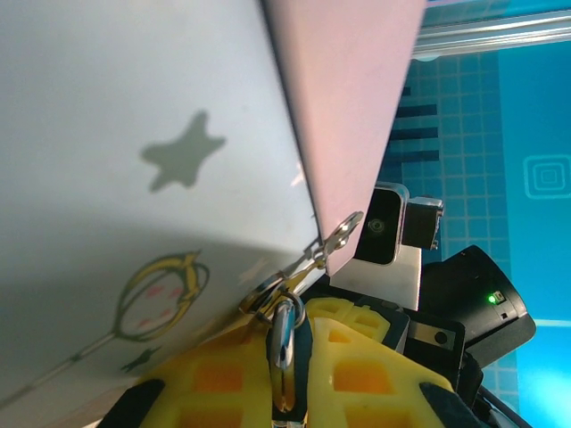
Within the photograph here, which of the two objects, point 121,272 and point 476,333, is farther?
point 476,333

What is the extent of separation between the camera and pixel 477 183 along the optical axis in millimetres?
611

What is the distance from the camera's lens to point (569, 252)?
1.867 feet

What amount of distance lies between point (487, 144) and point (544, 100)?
11.9cm

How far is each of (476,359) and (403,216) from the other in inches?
5.28

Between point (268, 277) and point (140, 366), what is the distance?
0.100 feet

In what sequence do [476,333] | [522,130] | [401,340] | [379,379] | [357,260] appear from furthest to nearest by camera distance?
[522,130] → [476,333] → [357,260] → [401,340] → [379,379]

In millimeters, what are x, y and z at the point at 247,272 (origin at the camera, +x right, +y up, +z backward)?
(-8, -12, -70)

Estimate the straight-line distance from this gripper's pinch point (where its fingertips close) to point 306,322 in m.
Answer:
0.017

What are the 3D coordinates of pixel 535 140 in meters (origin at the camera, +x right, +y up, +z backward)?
(0.434, 0.127, -0.595)

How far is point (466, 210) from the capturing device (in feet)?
2.007

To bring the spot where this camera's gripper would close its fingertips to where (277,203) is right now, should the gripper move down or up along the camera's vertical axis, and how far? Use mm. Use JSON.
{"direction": "up", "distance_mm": 36}

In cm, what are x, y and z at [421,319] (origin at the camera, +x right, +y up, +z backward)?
(7.0, -5.5, -17.9)

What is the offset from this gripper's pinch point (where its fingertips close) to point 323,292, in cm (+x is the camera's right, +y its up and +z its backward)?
(1.8, -0.7, -8.7)

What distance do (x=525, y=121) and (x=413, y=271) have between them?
1.888ft

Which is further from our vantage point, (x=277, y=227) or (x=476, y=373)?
(x=476, y=373)

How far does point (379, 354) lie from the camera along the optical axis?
0.235 feet

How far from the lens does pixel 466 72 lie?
629mm

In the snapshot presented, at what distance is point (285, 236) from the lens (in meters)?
0.070

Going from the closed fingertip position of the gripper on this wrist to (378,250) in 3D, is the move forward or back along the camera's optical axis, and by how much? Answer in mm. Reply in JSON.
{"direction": "forward", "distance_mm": 93}

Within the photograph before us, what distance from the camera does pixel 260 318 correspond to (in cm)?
8.2

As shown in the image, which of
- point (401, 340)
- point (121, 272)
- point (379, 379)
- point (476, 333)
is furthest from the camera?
point (476, 333)

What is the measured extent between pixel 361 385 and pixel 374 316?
0.090 metres

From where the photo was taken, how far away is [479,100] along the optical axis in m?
0.620

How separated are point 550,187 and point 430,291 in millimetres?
499

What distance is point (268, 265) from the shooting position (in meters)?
0.073

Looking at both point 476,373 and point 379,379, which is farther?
point 476,373
